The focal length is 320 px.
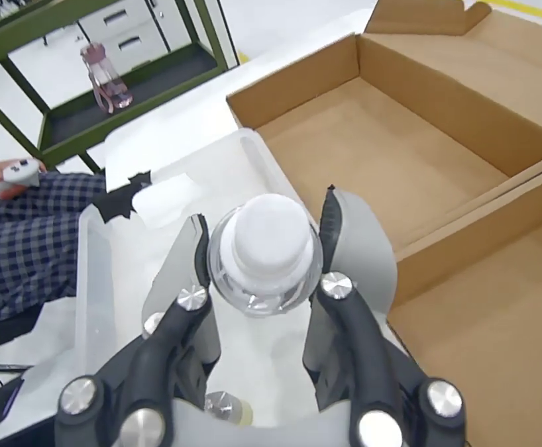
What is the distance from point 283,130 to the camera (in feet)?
1.48

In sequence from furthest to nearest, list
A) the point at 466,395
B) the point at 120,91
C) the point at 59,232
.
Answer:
the point at 120,91, the point at 59,232, the point at 466,395

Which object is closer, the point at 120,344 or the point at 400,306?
the point at 400,306

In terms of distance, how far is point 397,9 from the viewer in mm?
426

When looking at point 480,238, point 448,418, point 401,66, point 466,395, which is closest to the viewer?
point 448,418

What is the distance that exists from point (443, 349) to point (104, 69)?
1.22 m

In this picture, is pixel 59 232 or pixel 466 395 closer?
pixel 466 395

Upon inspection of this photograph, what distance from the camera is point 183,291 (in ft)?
0.30

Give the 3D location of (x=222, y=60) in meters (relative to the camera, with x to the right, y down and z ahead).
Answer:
(-0.160, -0.513, 0.985)

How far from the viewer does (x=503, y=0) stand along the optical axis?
171.3cm

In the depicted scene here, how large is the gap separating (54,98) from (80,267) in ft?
10.21

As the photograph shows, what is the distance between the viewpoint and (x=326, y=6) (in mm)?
2325

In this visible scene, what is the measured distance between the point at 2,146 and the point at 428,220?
3.07m

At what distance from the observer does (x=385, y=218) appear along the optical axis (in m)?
0.32

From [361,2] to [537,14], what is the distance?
1.13 meters

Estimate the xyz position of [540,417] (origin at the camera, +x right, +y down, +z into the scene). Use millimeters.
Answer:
(177, 128, 196)

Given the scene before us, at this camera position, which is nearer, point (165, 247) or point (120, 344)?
point (120, 344)

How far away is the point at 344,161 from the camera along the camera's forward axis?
0.38 meters

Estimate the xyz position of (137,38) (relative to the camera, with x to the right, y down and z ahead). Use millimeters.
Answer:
(-759, -1036, 1727)

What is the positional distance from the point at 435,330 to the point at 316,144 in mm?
263

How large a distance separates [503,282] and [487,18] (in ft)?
1.52

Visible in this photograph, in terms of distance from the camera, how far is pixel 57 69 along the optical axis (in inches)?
123.83

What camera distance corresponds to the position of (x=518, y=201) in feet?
0.74
